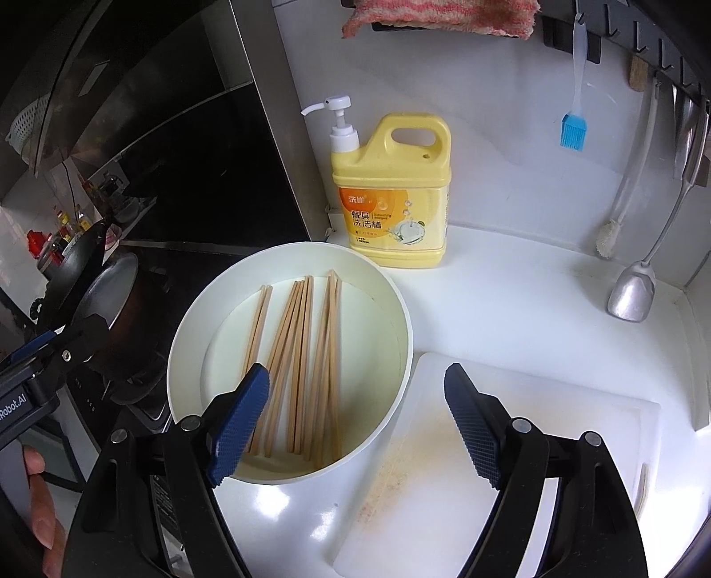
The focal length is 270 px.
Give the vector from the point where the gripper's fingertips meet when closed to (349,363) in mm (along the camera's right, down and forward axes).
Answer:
(-11, 31, 174)

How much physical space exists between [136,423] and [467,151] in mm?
650

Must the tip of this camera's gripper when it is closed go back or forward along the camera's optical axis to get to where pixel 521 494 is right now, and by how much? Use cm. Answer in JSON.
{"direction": "back", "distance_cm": 8.5}

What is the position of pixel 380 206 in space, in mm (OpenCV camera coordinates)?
(27, -115, 311)

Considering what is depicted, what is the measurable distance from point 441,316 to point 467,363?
0.251 ft

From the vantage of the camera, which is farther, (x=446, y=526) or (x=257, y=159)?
(x=257, y=159)

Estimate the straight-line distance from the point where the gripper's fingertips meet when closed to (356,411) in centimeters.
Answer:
15.9

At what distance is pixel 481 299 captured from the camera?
0.35 meters

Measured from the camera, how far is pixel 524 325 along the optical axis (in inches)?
12.41

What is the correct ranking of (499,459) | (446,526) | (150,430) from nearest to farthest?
(499,459), (446,526), (150,430)

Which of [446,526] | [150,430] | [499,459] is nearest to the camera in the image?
[499,459]

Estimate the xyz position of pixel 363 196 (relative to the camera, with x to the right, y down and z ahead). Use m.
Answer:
(0.007, -0.126, 0.307)

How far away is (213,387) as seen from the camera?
1.007 feet

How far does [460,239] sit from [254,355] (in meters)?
0.34

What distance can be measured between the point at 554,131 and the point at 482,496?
1.376 ft

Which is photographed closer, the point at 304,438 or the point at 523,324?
the point at 304,438

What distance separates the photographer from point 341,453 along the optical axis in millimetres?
244

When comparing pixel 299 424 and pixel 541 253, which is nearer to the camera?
pixel 299 424

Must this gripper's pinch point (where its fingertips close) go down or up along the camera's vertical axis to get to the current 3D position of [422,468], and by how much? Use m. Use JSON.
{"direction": "down", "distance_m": 0.128}

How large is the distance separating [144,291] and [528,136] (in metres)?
0.55

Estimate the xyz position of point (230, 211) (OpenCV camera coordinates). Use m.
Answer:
(-0.218, -0.158, 0.416)

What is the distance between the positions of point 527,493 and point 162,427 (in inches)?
17.31

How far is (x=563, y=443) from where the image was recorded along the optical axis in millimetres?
61

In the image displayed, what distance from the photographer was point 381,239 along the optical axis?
0.36 m

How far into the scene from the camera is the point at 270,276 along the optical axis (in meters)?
0.38

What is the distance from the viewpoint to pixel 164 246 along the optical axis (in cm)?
58.7

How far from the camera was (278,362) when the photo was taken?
1.033ft
